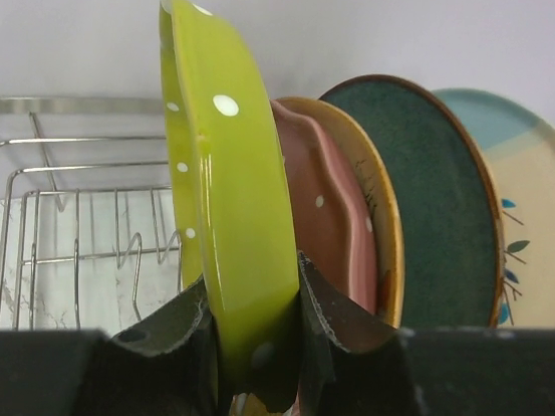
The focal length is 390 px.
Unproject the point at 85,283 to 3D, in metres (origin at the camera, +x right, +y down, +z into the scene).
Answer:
(-0.154, 0.061, 0.311)

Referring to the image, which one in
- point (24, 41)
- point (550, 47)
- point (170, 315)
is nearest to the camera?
point (170, 315)

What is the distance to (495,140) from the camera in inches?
9.53

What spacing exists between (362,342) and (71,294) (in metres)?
0.30

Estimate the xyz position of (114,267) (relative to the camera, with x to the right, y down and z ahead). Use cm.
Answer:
(-13.6, 5.0, 32.3)

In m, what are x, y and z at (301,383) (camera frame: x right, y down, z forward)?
(0.007, 0.048, 0.107)

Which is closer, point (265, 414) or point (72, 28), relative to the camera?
point (265, 414)

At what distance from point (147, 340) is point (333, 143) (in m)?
0.14

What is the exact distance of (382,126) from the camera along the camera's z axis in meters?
0.22

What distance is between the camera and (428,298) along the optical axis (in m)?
0.19

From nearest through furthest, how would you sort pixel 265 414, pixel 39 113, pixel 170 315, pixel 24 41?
pixel 170 315 < pixel 265 414 < pixel 24 41 < pixel 39 113

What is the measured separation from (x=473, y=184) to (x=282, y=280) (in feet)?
0.40

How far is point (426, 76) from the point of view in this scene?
358 mm

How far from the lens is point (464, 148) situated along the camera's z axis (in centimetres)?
18.3

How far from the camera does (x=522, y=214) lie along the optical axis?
0.23 meters

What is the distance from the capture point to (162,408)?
56mm

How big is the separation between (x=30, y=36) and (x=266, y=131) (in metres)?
0.20

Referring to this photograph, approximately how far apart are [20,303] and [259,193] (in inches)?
11.03

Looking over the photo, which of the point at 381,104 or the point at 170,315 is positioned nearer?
the point at 170,315

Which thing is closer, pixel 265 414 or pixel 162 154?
pixel 265 414

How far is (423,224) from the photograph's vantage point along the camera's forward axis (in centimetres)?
19.7

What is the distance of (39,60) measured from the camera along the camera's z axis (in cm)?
23.4

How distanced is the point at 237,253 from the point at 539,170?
0.20m
